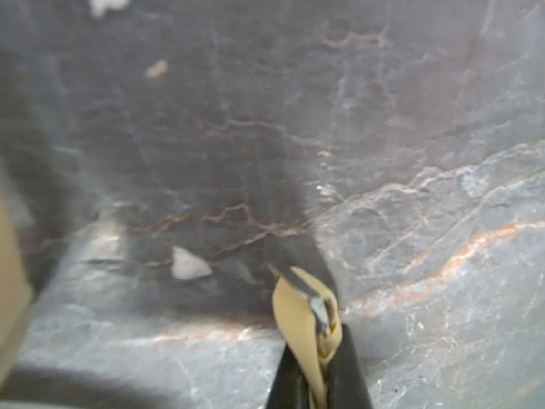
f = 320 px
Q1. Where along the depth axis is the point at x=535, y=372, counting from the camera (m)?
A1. 0.152 meters

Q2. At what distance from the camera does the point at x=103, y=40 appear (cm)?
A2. 5.7 centimeters

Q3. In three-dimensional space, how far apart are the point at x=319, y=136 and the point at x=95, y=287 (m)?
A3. 0.061 meters

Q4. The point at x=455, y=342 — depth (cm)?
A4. 12.4 centimeters

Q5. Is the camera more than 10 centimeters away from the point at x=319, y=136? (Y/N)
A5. N

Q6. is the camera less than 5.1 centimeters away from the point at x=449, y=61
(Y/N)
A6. N

